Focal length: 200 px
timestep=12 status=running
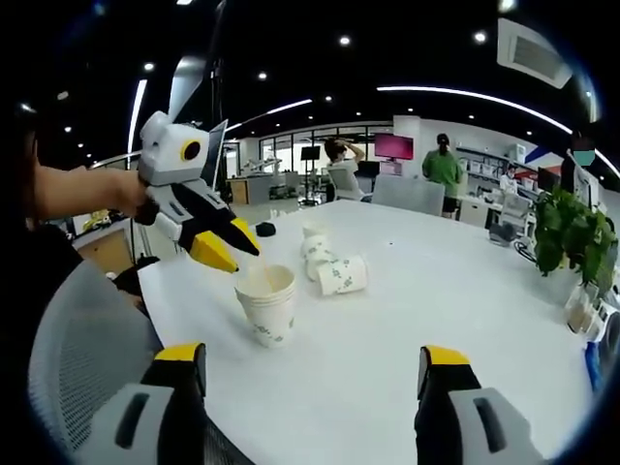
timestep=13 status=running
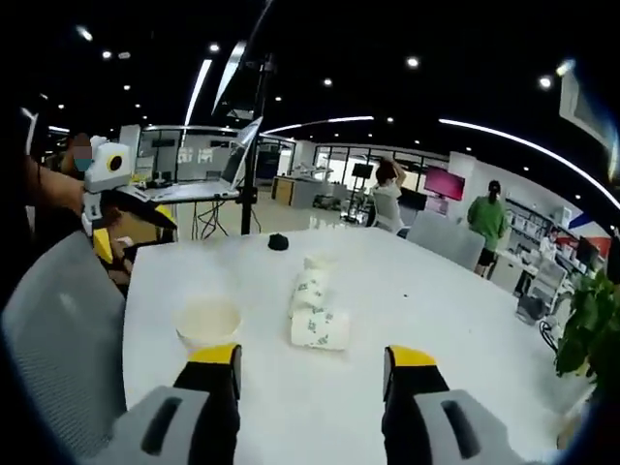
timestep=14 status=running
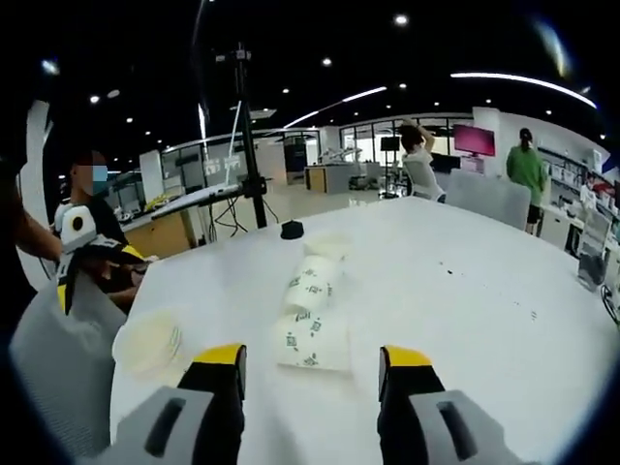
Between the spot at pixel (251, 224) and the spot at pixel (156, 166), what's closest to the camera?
The spot at pixel (251, 224), it seems.
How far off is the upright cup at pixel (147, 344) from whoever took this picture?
It's about 0.7 feet away.
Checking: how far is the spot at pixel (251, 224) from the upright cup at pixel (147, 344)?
Around 9.3 feet.
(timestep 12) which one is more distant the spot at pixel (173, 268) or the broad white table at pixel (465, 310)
Probably the spot at pixel (173, 268).
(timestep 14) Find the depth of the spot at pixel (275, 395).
0.5 feet from the camera.
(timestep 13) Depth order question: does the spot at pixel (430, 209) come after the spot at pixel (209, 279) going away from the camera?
Yes.
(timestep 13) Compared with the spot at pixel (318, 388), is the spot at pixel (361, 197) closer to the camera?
No.
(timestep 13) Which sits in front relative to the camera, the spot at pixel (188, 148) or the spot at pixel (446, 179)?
The spot at pixel (446, 179) is closest.
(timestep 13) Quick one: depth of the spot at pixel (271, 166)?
Roughly 17.6 feet from the viewpoint.
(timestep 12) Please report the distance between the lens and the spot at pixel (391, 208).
I'd estimate 3.6 feet.
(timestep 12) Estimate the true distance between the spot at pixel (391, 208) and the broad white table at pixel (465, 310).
approx 2.9 feet
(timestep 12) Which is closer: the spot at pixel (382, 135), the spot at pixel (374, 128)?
The spot at pixel (382, 135) is closer to the camera.
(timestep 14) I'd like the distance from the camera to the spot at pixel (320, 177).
I'd estimate 16.2 feet.
